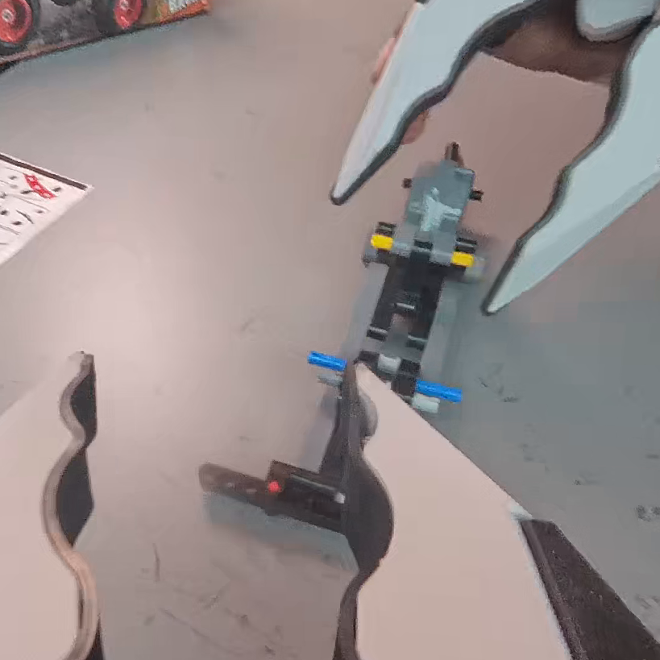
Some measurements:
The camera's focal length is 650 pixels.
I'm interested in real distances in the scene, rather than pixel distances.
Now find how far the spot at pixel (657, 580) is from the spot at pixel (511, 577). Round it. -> 17 cm
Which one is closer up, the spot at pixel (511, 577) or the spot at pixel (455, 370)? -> the spot at pixel (511, 577)
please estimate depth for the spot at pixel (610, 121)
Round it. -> 23 cm
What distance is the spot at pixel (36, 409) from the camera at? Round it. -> 11 cm
